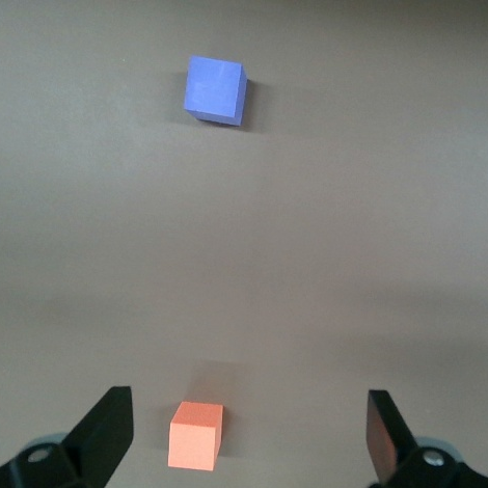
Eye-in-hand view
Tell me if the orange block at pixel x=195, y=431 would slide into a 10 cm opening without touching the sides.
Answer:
yep
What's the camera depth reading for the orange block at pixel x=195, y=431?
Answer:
52.4 cm
